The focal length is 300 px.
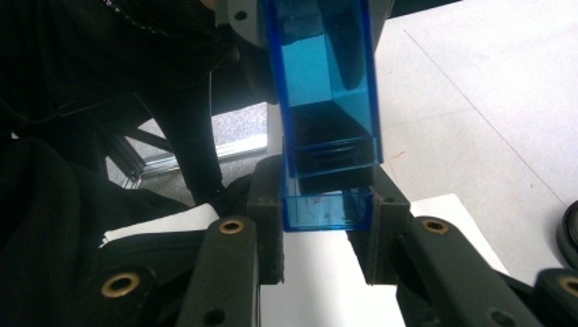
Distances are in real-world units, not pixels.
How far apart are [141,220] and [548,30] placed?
45.9cm

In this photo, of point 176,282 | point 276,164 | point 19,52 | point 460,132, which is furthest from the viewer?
point 19,52

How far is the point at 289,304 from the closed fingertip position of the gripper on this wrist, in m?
0.105

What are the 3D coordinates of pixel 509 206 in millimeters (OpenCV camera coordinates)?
(145, 28, 192)

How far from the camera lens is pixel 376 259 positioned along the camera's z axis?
0.079 metres

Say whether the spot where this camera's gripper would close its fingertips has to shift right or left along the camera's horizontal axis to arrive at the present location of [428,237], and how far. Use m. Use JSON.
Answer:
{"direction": "right", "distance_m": 0.023}

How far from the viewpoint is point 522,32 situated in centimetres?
32.7

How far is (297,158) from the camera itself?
3.23 inches

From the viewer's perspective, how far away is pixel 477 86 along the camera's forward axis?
0.284 m

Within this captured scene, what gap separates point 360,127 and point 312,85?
0.67 inches

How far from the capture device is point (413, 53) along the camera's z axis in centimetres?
35.1

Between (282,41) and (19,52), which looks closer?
(282,41)

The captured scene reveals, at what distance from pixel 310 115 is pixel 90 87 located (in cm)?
33.1

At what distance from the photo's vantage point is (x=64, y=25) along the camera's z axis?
26.2 centimetres

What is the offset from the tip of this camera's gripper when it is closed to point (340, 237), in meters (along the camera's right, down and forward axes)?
(0.027, 0.043, 0.093)

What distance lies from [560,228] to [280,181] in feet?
0.586

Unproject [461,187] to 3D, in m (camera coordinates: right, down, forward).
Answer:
(0.125, 0.017, 0.211)

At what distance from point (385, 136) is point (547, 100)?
13.7 centimetres

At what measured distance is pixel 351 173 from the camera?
0.081 meters

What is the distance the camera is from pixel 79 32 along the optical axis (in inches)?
10.31

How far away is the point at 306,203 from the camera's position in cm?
8.3

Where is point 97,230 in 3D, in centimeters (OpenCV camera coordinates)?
(-14.6, 5.1, 22.5)

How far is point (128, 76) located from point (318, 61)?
301mm

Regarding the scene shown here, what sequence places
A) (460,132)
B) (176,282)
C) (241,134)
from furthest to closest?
(241,134) > (460,132) > (176,282)

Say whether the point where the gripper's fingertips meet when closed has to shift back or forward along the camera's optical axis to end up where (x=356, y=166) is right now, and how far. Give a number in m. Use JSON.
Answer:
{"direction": "back", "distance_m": 0.032}

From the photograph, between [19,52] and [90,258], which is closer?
[90,258]

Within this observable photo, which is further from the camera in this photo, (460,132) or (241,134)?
(241,134)
